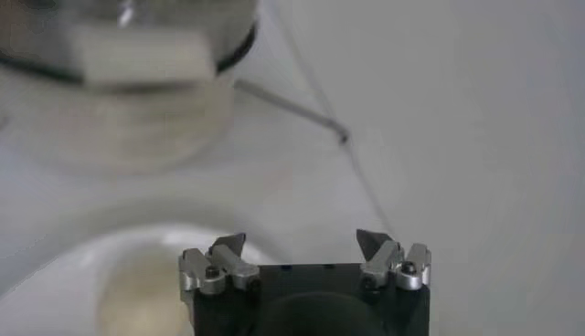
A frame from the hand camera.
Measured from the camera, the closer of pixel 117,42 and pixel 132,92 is pixel 117,42.
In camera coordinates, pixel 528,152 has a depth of 286 millimetres.
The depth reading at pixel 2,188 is 302 millimetres.
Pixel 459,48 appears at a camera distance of 335 millimetres.
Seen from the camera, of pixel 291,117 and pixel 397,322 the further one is pixel 291,117.
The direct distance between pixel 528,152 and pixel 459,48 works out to 135 millimetres.
